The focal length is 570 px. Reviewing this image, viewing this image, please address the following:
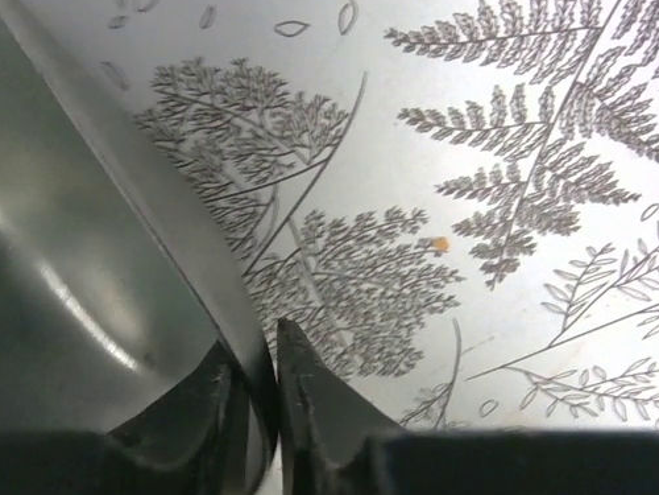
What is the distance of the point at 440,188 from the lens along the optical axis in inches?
5.69

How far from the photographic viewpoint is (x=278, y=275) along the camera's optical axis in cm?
15.5

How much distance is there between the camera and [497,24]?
0.128 metres

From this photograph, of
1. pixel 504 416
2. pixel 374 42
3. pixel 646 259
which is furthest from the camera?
pixel 504 416

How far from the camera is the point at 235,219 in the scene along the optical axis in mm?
147

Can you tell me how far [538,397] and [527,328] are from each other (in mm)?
27

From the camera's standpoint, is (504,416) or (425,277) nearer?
(425,277)

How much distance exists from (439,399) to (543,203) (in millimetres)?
66

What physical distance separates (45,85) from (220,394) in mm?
86

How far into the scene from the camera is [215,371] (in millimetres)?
104

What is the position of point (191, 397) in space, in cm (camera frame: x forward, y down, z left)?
(9.0, 2.4, 2.2)

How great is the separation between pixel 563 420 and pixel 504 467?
165mm

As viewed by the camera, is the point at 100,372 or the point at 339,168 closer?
the point at 339,168

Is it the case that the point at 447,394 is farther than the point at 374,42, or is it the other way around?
the point at 447,394

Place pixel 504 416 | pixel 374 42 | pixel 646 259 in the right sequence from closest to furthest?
pixel 374 42
pixel 646 259
pixel 504 416

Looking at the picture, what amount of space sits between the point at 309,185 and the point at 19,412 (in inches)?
4.51

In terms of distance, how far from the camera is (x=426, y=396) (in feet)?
0.576

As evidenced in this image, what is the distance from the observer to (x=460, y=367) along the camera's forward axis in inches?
6.71

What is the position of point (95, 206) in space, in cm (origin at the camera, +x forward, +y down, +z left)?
(14.7, -1.1, 6.3)

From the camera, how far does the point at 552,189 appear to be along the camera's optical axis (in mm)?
146

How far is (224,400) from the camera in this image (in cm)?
9.2

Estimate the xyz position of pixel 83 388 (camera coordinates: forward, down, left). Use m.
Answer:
(0.168, 0.044, 0.076)

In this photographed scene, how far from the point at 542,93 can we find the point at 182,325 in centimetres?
11.0
